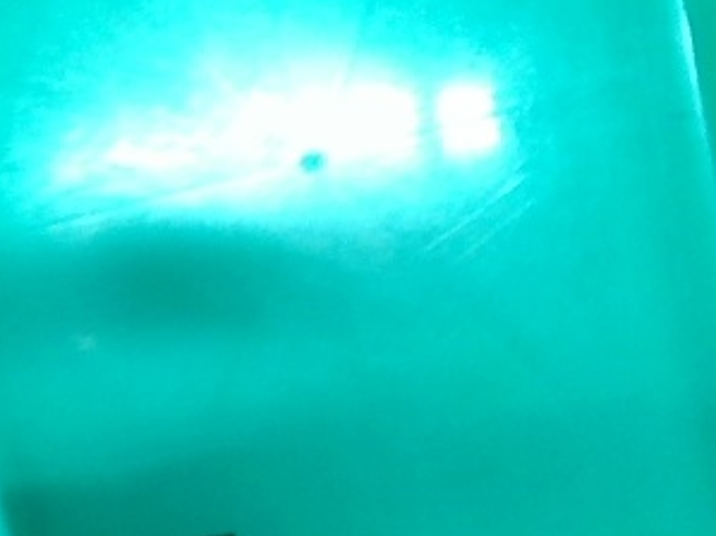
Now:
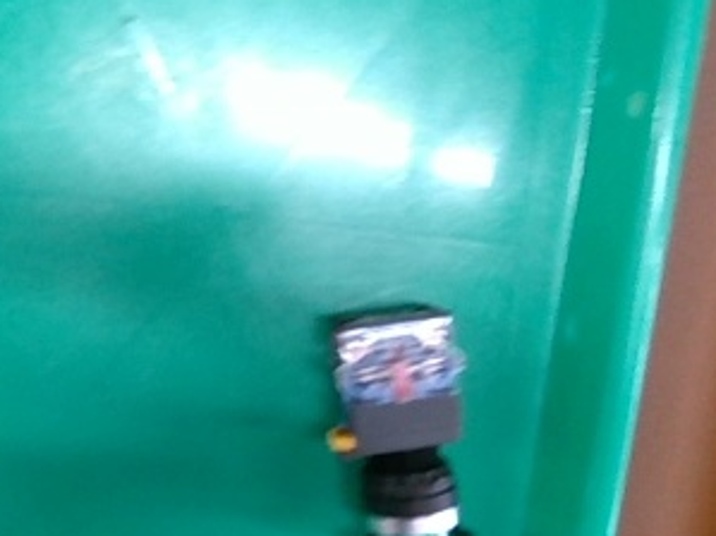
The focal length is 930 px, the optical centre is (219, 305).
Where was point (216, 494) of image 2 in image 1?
[396, 482]
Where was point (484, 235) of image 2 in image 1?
[597, 84]
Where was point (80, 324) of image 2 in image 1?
[179, 344]
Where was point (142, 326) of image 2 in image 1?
[249, 322]
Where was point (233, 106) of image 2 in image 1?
[265, 40]
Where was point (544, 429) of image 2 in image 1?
out of view
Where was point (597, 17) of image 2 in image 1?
out of view
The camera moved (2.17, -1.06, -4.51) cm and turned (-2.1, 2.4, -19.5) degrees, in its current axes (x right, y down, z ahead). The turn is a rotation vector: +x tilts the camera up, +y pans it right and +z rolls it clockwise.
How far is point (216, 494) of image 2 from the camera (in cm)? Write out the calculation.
Match in image 1: (396, 482)
Lens distortion: small
Corrected for the turn = (396, 482) rotated by (2.1, -2.4, 19.5) degrees = (293, 488)
Disparity in x = 293 - 216 = 77 px
Pixels from centre = 293 - 219 = 74 px
Depth = (focal length * move right - pixels from centre * move ahead) / disparity = (930 * 2.17 - 74 * (-4.51)) / 77 = (2018.1 - (-333.74)) / 77 = 2351.84 / 77 = 30.5 cm
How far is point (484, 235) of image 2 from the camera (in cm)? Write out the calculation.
Match in image 1: (597, 84)
Lens distortion: small
Corrected for the turn = (597, 84) rotated by (2.1, -2.4, 19.5) degrees = (612, 184)
Disparity in x = 612 - 484 = 128 px
Pixels from centre = 612 - 219 = 393 px
Depth = (focal length * move right - pixels from centre * move ahead) / disparity = (930 * 2.17 - 393 * (-4.51)) / 128 = (2018.1 - (-1772.43)) / 128 = 3790.53 / 128 = 29.6 cm
